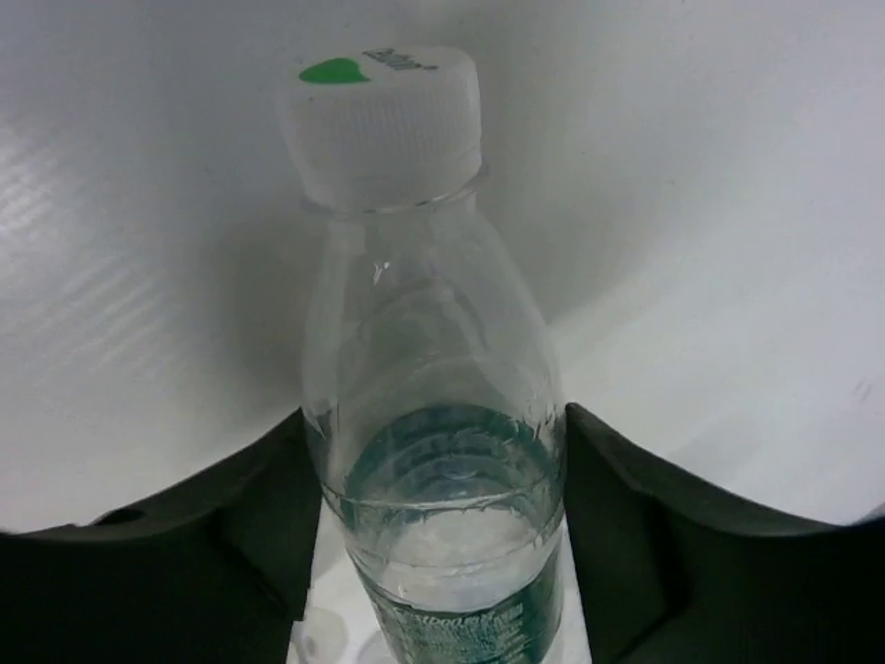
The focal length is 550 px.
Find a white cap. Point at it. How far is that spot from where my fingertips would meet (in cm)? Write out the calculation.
Where the fingertips would meet: pixel (442, 418), depth ~ 14.9 cm
White cap: pixel (379, 123), depth ~ 11.0 cm
Forward = object depth - fingertip depth = 11.0 - 14.9 = -3.9 cm
Right of the fingertips ~ -1.2 cm
Down from the fingertips ~ -6.5 cm
Straight-line distance = sqrt(forward**2 + right**2 + down**2) = sqrt((-3.9)**2 + (-1.2)**2 + (-6.5)**2) = 7.7 cm
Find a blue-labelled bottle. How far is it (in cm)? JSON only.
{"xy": [416, 370], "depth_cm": 13.4}
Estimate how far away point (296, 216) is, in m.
0.123
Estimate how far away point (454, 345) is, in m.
0.139
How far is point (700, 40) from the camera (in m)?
0.139
